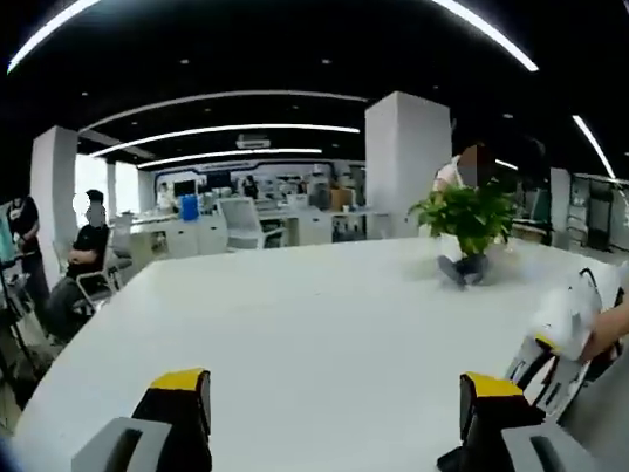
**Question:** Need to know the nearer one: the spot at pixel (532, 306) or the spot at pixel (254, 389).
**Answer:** The spot at pixel (254, 389)

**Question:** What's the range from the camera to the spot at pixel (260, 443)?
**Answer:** Roughly 207 mm

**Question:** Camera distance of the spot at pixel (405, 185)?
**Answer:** Roughly 3106 mm

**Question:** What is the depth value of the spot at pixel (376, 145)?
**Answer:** Roughly 3518 mm

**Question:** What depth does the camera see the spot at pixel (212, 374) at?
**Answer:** Roughly 329 mm

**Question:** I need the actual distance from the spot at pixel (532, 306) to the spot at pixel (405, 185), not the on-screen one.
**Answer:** Roughly 2890 mm

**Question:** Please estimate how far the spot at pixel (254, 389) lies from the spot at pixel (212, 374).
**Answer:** Roughly 83 mm

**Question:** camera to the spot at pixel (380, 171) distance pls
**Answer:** Roughly 3498 mm

